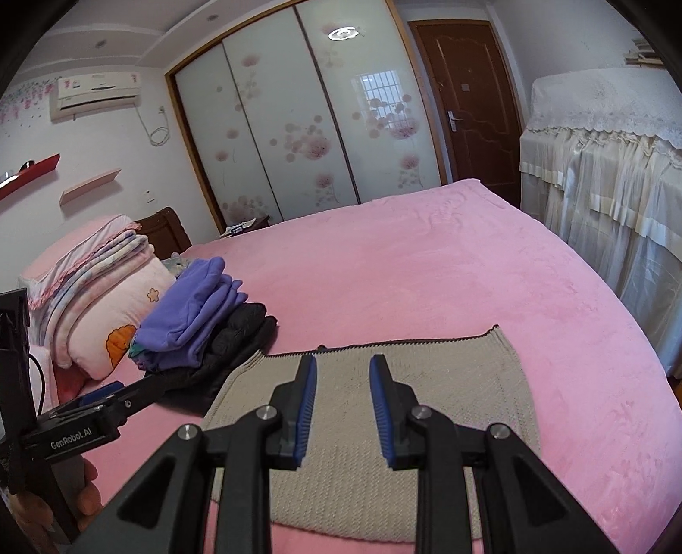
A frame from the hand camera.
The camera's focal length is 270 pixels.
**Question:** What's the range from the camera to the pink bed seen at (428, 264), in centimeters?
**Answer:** 65.3

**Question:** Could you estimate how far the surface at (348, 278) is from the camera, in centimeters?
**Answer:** 71.7

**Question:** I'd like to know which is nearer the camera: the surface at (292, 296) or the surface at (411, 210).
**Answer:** surface at (292, 296)

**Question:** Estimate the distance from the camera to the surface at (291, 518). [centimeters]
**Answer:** 21.5

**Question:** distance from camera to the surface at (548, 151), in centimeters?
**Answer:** 98.2

